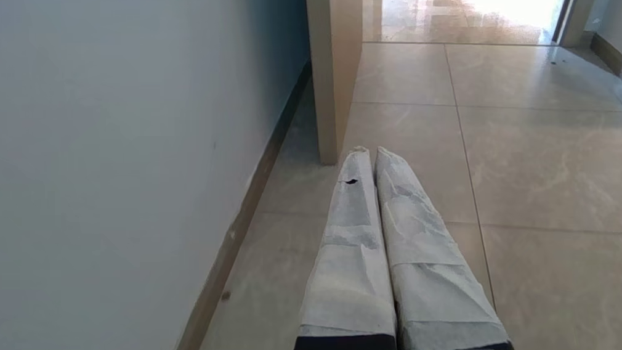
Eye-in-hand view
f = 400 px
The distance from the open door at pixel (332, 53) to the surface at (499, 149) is 25.1in.
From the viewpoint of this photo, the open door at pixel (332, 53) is 39.9in away.
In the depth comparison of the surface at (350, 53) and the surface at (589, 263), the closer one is the surface at (589, 263).
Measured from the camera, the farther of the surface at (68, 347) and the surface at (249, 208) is the surface at (249, 208).
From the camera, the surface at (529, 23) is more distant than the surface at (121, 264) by 59.8in.
